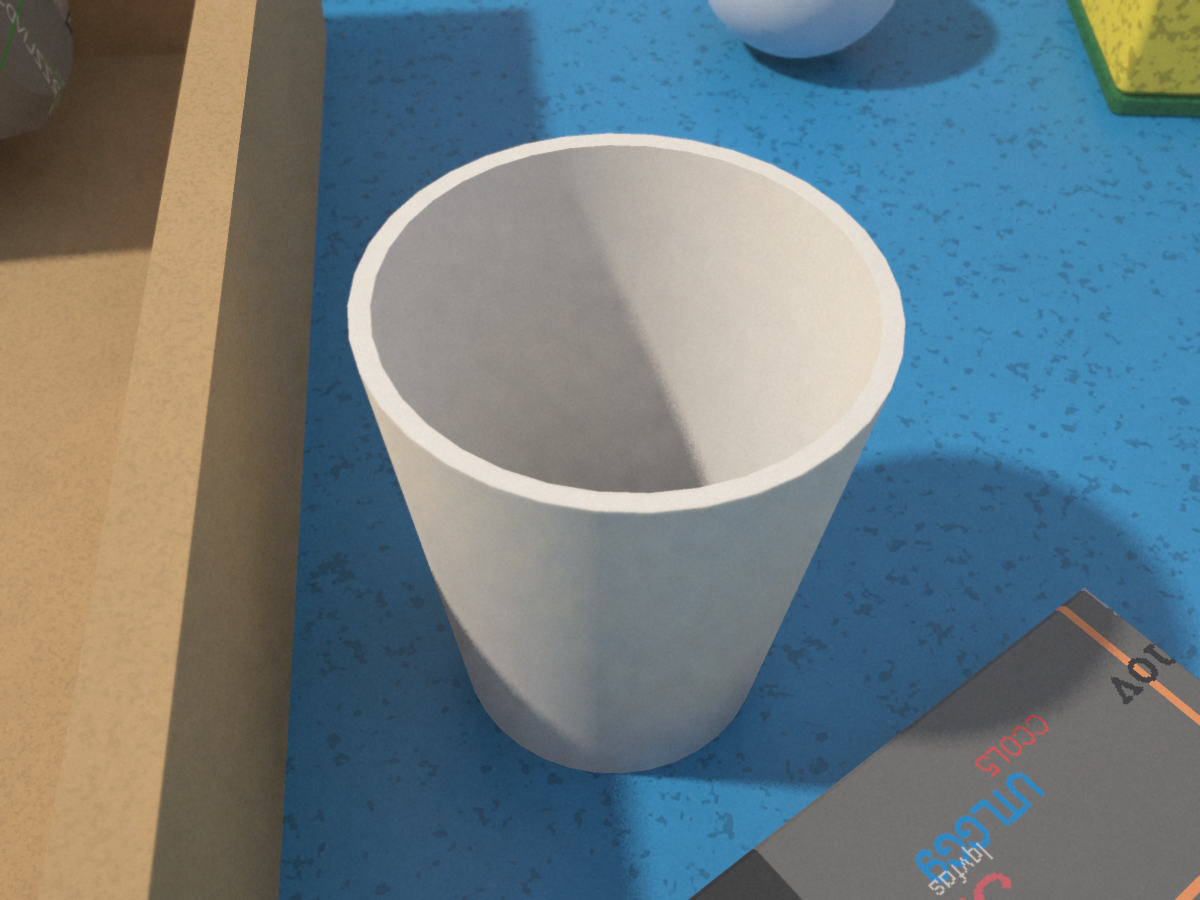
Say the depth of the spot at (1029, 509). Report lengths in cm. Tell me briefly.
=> Looks like 27 centimeters.
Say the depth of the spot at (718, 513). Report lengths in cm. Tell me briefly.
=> Looks like 17 centimeters.
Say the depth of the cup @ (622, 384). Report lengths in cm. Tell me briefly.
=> Looks like 24 centimeters.
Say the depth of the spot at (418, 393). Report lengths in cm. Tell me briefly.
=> Looks like 21 centimeters.
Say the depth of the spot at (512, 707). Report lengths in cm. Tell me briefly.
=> Looks like 22 centimeters.
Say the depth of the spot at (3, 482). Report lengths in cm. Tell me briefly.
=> Looks like 27 centimeters.
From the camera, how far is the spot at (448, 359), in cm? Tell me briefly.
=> 22 centimeters from the camera.
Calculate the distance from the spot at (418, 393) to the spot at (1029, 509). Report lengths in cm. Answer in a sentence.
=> That's roughly 13 centimeters.
